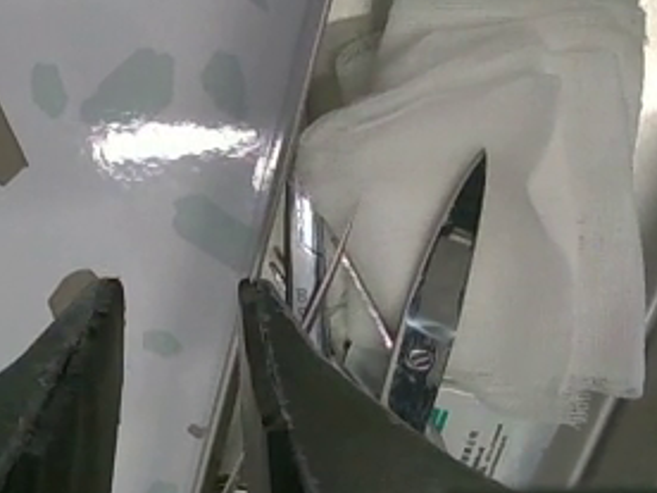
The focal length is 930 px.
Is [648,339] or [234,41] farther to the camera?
[648,339]

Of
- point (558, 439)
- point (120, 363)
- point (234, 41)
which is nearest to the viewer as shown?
point (120, 363)

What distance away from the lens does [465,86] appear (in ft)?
0.535

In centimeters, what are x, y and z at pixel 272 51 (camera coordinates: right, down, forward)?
(-1.1, -3.7, 17.6)

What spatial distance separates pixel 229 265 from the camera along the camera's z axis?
0.199 m

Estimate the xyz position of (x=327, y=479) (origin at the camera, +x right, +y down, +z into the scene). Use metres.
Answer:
(0.000, 0.018, 0.076)

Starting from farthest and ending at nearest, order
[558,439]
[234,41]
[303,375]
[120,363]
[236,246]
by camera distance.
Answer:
1. [558,439]
2. [236,246]
3. [234,41]
4. [120,363]
5. [303,375]

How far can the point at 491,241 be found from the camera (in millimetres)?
177

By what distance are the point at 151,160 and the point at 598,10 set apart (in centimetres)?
9.0

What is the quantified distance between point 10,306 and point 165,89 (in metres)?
0.064

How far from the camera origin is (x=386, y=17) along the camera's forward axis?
0.566 feet

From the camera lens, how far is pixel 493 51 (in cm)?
16.2

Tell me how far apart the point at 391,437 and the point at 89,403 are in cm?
4.1

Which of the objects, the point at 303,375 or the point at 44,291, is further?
the point at 44,291

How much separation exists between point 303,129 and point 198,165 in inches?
0.92

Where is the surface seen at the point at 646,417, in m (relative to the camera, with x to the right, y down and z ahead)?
(0.069, 0.037, 0.216)

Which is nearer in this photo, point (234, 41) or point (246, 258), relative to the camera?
point (234, 41)

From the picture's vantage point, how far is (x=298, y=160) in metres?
0.174

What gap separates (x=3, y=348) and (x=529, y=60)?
13.1 centimetres

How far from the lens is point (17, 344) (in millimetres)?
209

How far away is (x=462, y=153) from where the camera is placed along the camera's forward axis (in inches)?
6.62

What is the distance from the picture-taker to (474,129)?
166 millimetres

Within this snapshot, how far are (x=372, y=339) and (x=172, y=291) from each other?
4.4 centimetres
